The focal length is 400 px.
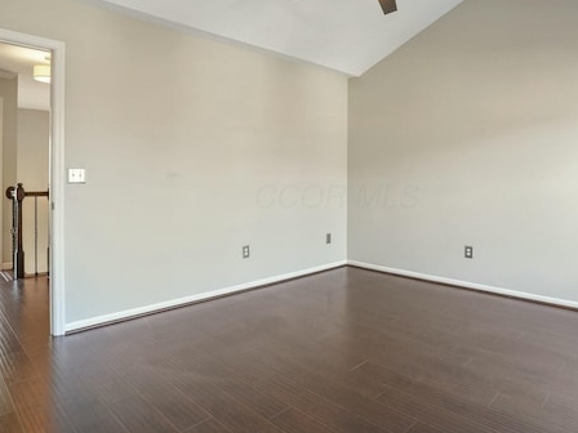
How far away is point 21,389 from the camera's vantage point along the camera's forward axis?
2.41m

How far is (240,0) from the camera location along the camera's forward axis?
3.35 meters

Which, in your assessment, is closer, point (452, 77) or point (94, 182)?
point (94, 182)

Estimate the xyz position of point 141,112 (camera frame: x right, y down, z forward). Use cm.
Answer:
(-119, -86, 342)

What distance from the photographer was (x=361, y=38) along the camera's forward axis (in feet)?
13.9

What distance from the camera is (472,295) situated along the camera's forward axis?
3.88 meters

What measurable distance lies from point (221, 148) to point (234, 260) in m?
1.13

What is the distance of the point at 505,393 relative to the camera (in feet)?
6.91

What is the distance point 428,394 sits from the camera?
214 centimetres

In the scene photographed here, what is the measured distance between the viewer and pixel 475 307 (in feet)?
11.6

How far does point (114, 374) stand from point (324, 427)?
4.39 ft

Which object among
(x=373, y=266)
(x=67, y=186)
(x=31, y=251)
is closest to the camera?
(x=67, y=186)

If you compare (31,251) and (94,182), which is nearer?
(94,182)

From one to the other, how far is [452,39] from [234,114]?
2.44m

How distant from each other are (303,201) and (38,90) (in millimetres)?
4643

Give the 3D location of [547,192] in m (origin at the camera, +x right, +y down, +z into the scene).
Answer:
(2.41, -0.22, 3.47)

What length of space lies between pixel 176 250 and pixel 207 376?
5.02 ft

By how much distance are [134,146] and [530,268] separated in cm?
374

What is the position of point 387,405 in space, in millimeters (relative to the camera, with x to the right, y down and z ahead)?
(515, 969, 2071)

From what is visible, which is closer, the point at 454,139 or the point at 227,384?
the point at 227,384

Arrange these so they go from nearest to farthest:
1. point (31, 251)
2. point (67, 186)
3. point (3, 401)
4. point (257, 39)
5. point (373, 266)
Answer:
point (3, 401) < point (67, 186) < point (257, 39) < point (373, 266) < point (31, 251)

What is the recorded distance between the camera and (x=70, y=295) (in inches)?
127

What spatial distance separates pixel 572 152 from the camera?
3284 millimetres
